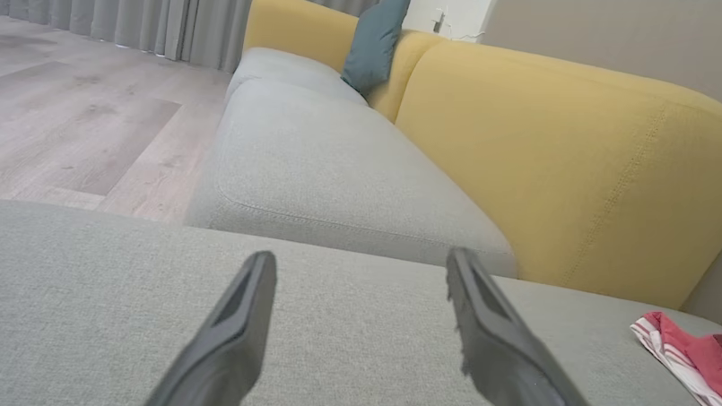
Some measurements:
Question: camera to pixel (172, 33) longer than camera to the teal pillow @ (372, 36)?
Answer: Yes.

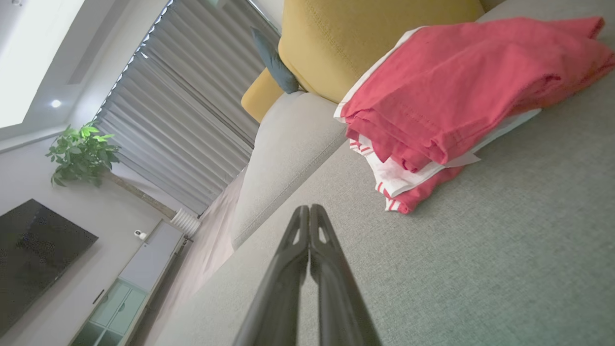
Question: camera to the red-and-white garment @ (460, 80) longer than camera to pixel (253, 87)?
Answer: No.

